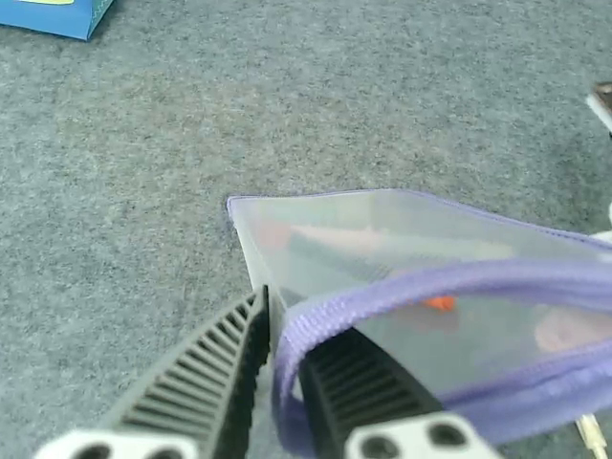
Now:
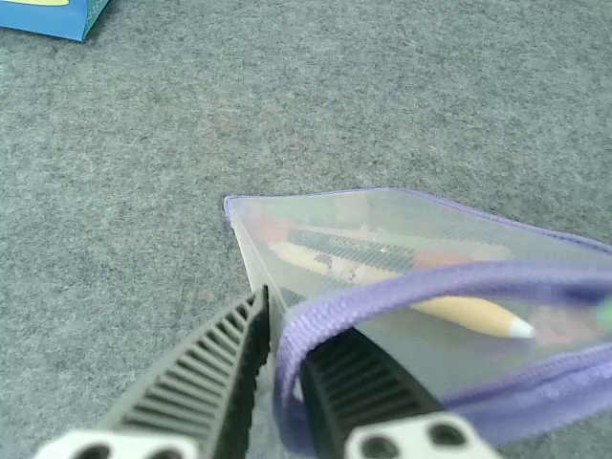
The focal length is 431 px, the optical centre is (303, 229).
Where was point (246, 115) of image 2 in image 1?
[250, 115]
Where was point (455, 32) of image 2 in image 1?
[460, 33]
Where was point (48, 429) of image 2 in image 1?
[50, 427]
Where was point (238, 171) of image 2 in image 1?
[242, 171]
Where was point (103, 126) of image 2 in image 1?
[107, 125]
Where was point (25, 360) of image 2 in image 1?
[27, 357]
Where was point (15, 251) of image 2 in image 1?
[19, 249]
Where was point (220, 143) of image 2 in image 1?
[224, 143]
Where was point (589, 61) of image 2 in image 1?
[593, 63]
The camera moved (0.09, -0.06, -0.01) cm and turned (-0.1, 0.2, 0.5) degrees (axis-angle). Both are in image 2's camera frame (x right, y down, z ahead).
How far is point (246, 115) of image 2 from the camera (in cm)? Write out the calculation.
Same point in image 1: (250, 115)
Lens distortion: small
With the camera's turn undone = (250, 115) rotated by (0.1, -0.2, -0.5) degrees = (247, 115)
Parallax in x = 247 - 246 = 1 px, too small to triangulate
Depth ~ 33.1 cm
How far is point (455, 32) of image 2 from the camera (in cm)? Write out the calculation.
Same point in image 1: (460, 33)
Lens distortion: small
With the camera's turn undone = (460, 33) rotated by (0.1, -0.2, -0.5) degrees = (457, 31)
Parallax in x = 457 - 455 = 2 px, too small to triangulate
Depth ~ 37.3 cm
